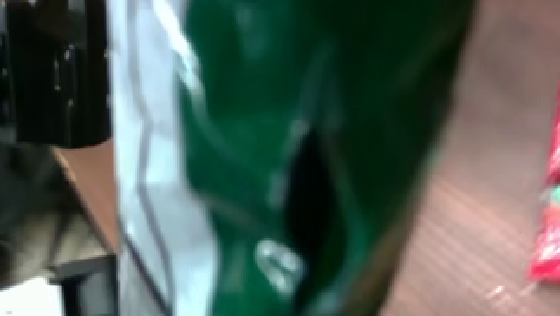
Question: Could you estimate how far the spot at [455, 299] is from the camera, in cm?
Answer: 40.4

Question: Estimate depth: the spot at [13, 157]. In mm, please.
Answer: 1791

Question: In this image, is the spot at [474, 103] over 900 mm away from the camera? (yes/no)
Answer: no

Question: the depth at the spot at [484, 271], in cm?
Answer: 40.2

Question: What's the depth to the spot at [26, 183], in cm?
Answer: 187.6

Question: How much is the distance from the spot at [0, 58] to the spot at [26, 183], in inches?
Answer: 70.8

